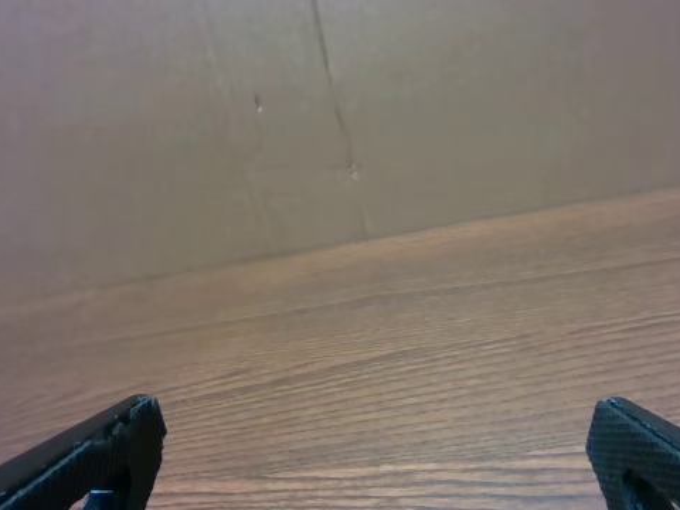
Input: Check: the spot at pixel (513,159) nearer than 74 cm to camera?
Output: yes
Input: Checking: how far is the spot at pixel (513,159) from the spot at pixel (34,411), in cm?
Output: That's roughly 60.3 cm.
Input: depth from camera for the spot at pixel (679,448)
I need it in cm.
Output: 6.5 cm.
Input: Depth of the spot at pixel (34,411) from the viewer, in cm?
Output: It's roughly 48.4 cm from the lens.
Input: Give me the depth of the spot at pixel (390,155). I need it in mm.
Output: 596 mm.
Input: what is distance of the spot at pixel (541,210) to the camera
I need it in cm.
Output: Roughly 58.9 cm from the viewpoint.
